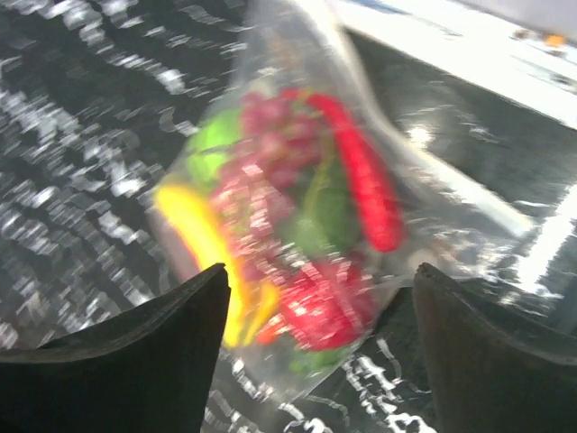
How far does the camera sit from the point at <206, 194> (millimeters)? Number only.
305
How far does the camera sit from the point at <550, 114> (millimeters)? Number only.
266
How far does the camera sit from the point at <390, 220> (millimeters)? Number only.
262
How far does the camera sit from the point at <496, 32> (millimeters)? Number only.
278
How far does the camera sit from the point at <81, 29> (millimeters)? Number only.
462
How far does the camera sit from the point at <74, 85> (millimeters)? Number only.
474
